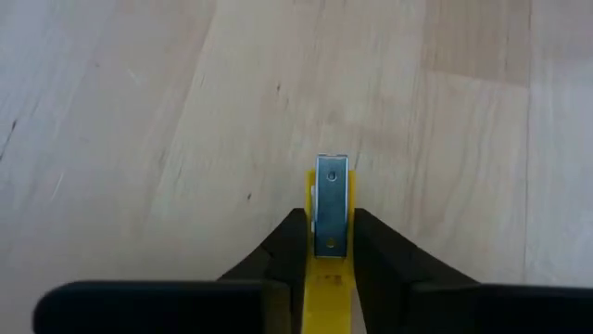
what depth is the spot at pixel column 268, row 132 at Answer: Roughly 10.9 centimetres from the viewpoint.
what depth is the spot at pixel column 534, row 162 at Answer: Roughly 10.6 centimetres from the viewpoint.
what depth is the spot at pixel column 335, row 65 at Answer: Roughly 11.5 centimetres from the viewpoint.
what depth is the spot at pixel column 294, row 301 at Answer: Roughly 6.0 centimetres from the viewpoint.
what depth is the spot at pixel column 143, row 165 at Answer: Roughly 10.7 centimetres from the viewpoint.
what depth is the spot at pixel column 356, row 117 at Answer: Roughly 11.0 centimetres from the viewpoint.
